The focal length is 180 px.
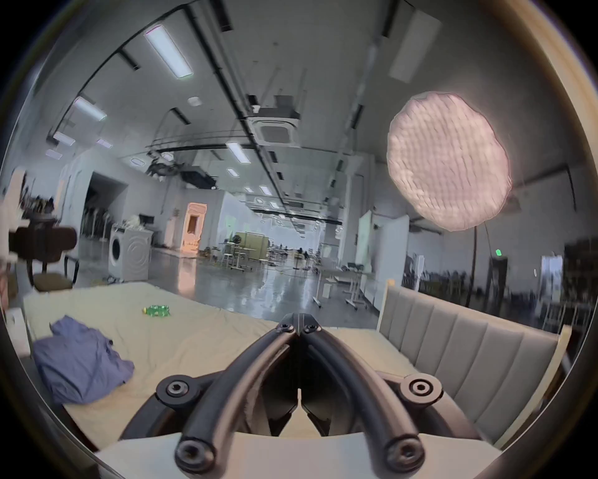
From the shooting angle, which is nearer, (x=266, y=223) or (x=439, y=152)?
(x=439, y=152)

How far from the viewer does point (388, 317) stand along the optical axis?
0.980m

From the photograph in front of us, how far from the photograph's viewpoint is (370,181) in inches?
244.92

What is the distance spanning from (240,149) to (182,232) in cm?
472.4

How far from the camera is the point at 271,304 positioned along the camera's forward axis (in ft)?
10.454

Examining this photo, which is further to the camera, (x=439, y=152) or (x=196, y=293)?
(x=196, y=293)

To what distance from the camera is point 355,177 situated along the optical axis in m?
4.868

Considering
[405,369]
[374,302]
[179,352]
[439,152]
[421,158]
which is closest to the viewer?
[179,352]

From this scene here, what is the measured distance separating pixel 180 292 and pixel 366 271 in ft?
12.612

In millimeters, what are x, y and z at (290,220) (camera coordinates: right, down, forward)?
(-387, -839, 7705)

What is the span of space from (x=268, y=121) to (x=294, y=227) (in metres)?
5.121

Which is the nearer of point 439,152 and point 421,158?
point 439,152

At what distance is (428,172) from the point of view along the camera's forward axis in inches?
33.71

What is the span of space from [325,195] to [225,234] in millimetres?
4804

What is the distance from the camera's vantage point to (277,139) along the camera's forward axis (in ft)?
11.020

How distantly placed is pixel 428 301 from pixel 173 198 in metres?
8.581

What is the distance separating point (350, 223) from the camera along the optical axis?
6.173 metres

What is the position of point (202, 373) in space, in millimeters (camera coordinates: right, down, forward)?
(-354, 489, 460)

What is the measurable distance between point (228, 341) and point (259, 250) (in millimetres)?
6208

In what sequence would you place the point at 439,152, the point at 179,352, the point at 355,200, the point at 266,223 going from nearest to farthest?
the point at 179,352, the point at 439,152, the point at 355,200, the point at 266,223

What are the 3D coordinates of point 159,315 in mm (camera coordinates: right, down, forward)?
(-790, 426, 739)

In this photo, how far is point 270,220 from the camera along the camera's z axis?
24.752ft

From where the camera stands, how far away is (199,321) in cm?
86.5
